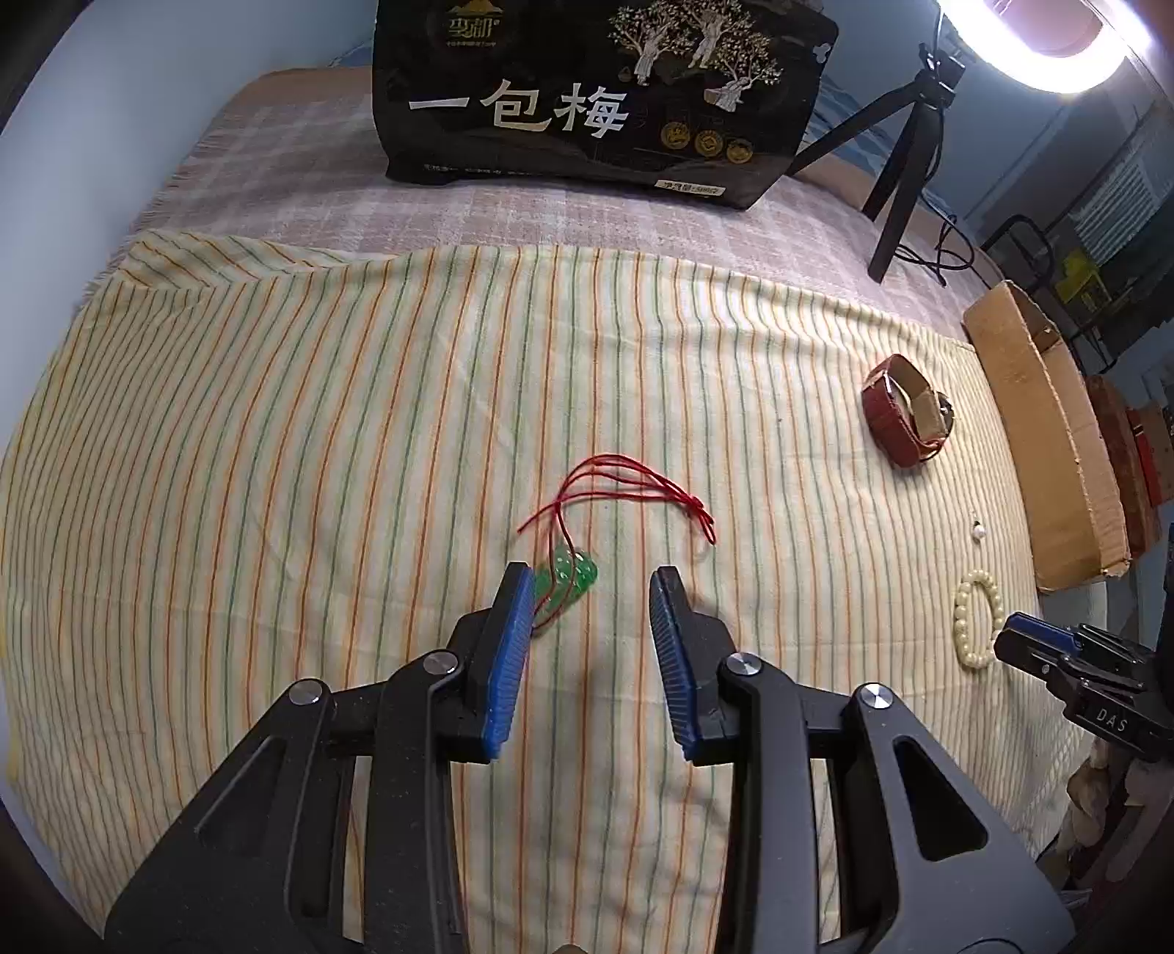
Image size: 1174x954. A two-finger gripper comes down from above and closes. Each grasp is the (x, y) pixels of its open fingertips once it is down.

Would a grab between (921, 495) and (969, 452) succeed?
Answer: No

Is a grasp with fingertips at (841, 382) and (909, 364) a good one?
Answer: No

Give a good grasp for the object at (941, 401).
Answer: [[864, 350], [933, 478]]

